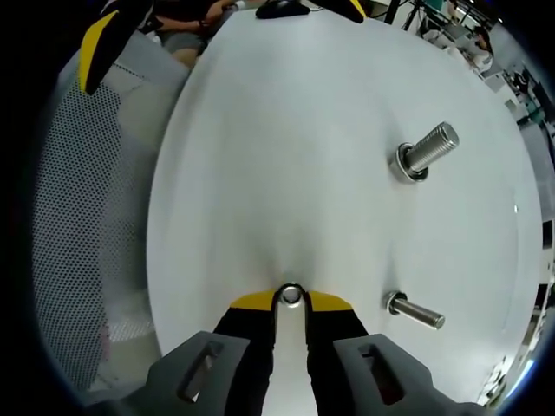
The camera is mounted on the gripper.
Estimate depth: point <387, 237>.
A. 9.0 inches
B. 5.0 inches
B
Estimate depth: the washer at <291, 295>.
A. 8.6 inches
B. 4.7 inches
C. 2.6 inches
B
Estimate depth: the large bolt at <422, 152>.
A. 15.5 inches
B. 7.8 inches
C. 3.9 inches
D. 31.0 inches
C
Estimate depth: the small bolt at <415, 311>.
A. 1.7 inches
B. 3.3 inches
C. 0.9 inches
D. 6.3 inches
B
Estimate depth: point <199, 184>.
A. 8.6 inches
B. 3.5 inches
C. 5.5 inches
C
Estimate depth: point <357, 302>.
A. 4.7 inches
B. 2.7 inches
A
